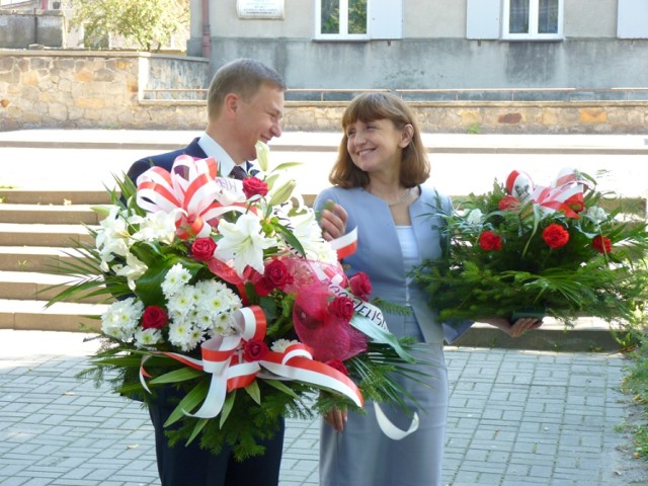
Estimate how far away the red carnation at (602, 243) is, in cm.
364.1
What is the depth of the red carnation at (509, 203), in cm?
377.3
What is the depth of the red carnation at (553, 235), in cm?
351.0
